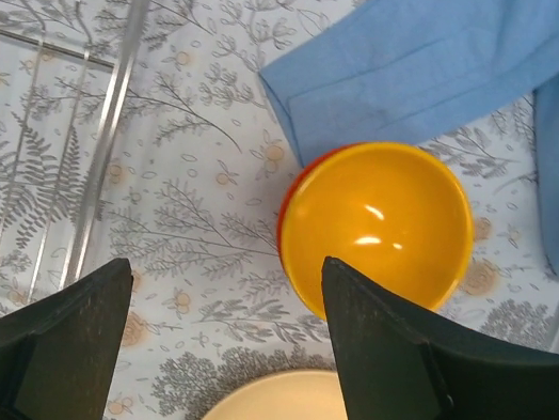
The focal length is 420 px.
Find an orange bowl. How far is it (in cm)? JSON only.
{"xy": [382, 207], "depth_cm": 28.0}
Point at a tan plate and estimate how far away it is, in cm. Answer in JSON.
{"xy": [285, 419], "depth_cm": 33.5}
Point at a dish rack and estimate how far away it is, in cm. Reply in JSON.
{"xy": [5, 114], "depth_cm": 29.8}
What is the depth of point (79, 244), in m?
0.31
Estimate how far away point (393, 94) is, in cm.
30.1
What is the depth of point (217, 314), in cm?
32.6
